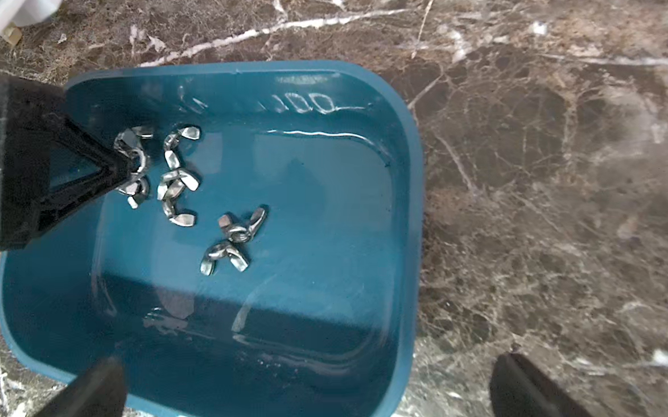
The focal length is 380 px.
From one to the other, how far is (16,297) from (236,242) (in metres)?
0.14

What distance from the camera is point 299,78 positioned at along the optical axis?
19.1 cm

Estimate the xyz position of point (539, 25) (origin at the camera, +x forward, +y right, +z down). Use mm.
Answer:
(223, 118, -100)

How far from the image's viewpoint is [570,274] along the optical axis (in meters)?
0.21

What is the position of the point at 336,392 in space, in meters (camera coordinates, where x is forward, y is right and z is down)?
(0.220, 0.000, 0.091)

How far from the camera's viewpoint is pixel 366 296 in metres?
0.23

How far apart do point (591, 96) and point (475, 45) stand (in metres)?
0.07

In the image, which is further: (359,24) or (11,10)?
(359,24)

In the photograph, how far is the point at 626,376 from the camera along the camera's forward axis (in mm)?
201

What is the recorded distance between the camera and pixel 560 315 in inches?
8.23

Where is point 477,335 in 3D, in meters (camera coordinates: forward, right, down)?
(0.217, 0.074, 0.060)

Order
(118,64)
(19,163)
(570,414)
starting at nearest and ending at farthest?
(570,414) → (19,163) → (118,64)

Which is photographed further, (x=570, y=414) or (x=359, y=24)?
(x=359, y=24)

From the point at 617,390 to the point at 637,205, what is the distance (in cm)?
8.2

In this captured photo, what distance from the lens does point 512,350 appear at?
21.2cm

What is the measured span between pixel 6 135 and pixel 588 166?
27.5 cm

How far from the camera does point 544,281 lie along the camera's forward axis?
21.1 cm

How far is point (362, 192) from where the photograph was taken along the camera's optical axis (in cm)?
23.5

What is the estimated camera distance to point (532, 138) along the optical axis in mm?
218

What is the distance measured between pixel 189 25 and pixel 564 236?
287mm

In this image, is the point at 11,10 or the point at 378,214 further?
the point at 378,214

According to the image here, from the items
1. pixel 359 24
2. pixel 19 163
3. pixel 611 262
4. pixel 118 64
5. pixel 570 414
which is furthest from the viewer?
pixel 118 64

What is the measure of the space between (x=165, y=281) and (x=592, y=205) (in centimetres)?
25.9
